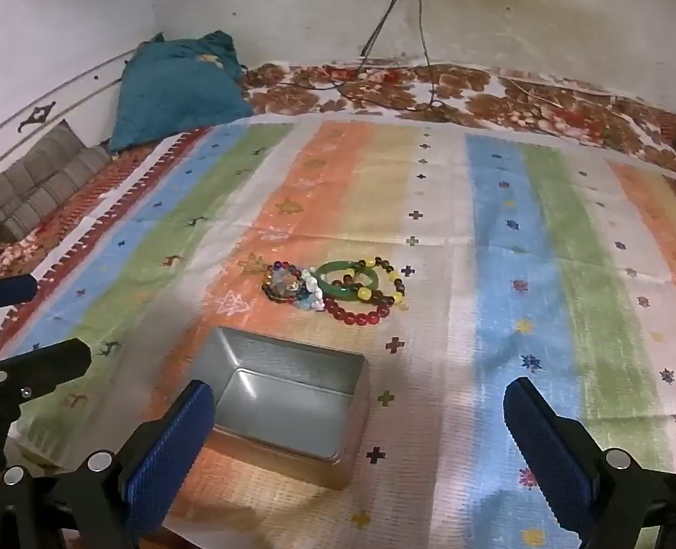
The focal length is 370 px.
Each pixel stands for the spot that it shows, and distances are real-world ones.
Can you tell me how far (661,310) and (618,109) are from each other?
0.760 m

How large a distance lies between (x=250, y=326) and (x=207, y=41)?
1.116 metres

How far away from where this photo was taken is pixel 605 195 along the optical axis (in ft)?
1.730

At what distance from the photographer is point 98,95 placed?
86.1 cm

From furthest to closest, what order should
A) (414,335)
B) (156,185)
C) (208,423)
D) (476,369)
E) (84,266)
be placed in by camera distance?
(156,185)
(84,266)
(414,335)
(476,369)
(208,423)

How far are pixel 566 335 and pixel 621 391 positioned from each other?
91mm

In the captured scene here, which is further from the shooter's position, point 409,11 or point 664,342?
point 409,11

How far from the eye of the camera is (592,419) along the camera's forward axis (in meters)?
0.261

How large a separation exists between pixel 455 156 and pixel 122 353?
62.4 centimetres

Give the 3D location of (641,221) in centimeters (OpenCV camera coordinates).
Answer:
(52.9, -10.1, 47.1)

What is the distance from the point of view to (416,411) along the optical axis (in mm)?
291

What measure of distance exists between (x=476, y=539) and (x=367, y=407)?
5.63 inches

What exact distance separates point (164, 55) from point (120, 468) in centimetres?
125.1

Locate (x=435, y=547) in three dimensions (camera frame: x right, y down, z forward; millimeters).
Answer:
(65, 192, 197)

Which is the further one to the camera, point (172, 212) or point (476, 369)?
point (172, 212)

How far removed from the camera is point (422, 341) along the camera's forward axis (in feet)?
1.152

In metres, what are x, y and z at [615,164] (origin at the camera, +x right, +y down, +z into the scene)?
(0.614, -0.254, 0.613)

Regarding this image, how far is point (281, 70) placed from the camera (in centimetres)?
101.6

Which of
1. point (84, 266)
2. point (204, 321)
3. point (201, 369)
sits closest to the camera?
point (201, 369)

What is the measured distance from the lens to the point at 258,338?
0.302 metres

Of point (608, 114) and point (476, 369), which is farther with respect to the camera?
point (608, 114)

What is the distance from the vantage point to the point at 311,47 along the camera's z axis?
3.284 ft

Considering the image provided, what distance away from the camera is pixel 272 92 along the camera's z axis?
0.943 m
